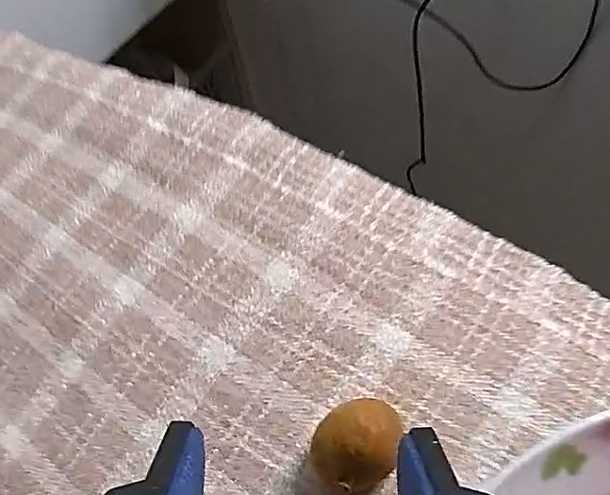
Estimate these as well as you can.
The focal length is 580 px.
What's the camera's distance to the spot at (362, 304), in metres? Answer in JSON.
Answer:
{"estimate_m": 0.21}
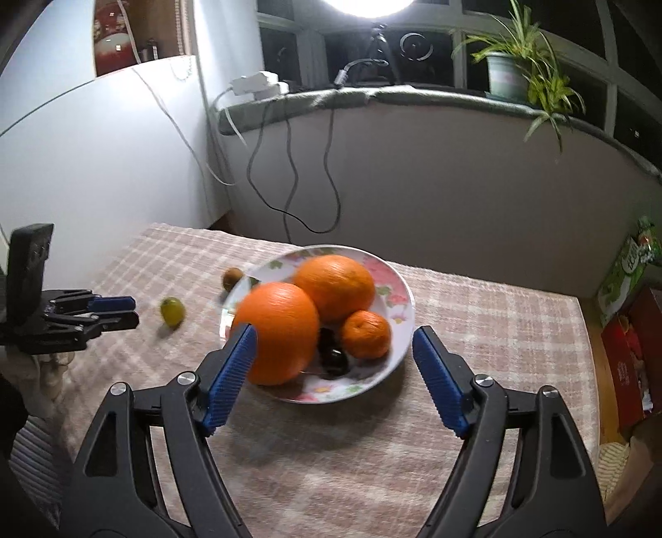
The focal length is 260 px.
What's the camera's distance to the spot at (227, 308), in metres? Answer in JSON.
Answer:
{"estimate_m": 0.23}
